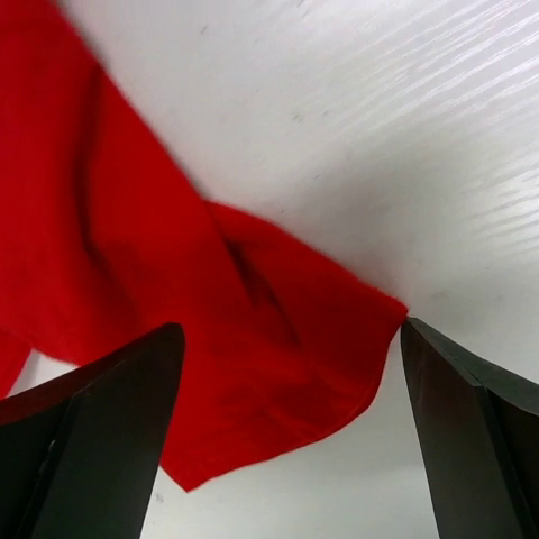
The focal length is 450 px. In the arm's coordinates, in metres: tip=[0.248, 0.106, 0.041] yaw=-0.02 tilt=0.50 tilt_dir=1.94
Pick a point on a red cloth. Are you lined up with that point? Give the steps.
Red cloth: at (84, 244)
Spot straight below the gripper: (300, 311)
Gap right in the image ≈ -0.081 m
Gap up in the image ≈ 0.021 m
Image right, in the arm's axes = (cos(yaw), sin(yaw)) = (cos(-0.02), sin(-0.02)) = (1.000, -0.020)
Image up, in the arm's axes = (-sin(yaw), cos(yaw)) = (0.020, 1.000)
Move = gap right × image right + gap up × image up = -0.081 × (1.000, -0.020) + 0.021 × (0.020, 1.000) = (-0.081, 0.023) m
Goal = tip + move = (0.248, 0.106) + (-0.081, 0.023) = (0.167, 0.129) m
Distance to move = √((-0.081)² + 0.023²) = 0.084 m
Lined up (within 0.02 m)? 0.084 ≥ 0.02, so no
